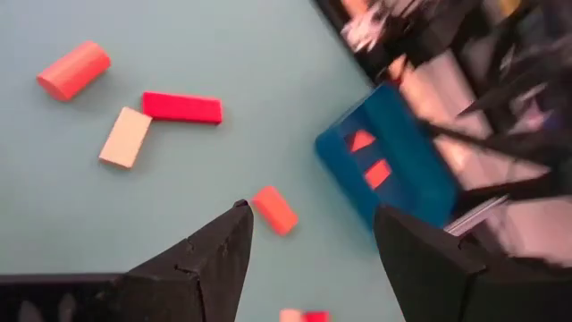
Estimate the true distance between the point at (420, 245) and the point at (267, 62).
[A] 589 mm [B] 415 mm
[B] 415 mm

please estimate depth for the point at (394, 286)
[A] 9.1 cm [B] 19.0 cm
[A] 9.1 cm

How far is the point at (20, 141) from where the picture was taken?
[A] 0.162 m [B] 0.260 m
[B] 0.260 m

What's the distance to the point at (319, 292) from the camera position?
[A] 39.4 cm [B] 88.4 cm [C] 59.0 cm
[A] 39.4 cm

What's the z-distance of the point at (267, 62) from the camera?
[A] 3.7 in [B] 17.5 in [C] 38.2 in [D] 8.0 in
[B] 17.5 in

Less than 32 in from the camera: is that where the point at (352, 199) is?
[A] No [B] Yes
[B] Yes

